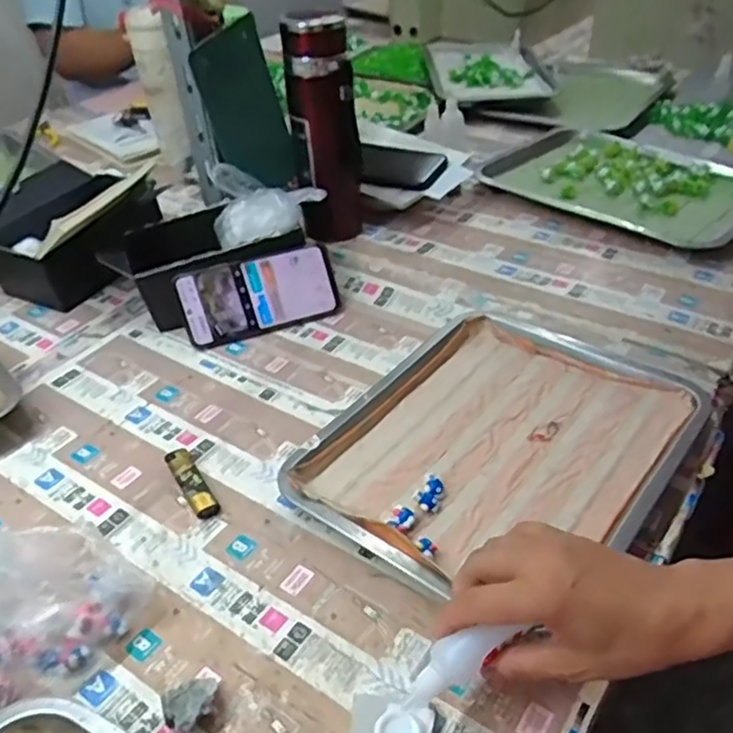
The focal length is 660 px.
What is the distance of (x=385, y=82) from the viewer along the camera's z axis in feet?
3.662

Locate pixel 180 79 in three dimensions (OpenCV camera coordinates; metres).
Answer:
(-0.188, -0.289, 0.720)

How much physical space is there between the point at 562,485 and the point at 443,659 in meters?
0.202

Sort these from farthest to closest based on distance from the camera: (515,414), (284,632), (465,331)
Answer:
(465,331), (515,414), (284,632)

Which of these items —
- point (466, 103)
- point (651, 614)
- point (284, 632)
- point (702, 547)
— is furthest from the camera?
point (702, 547)

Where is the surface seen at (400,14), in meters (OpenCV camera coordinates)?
(0.068, -0.653, 1.307)

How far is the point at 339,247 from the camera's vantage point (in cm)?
76.8

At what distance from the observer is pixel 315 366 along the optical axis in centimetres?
65.6

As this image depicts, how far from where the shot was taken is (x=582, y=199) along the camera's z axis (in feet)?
2.636

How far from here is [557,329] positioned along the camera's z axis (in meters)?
0.643

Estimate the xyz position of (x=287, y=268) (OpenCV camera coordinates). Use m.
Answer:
(-0.081, -0.099, 0.705)

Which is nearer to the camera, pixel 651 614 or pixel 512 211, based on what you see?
pixel 651 614

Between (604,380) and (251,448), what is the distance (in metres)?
0.325

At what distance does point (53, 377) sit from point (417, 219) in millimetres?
446

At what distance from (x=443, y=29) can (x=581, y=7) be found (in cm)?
27.5

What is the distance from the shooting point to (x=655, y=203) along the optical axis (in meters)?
0.763

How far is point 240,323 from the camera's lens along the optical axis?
0.695 metres

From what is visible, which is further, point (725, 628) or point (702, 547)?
point (702, 547)

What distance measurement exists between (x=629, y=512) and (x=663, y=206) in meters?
0.431

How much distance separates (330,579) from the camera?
1.528ft

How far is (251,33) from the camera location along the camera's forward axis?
0.740 metres

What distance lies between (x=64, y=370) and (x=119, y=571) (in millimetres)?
302
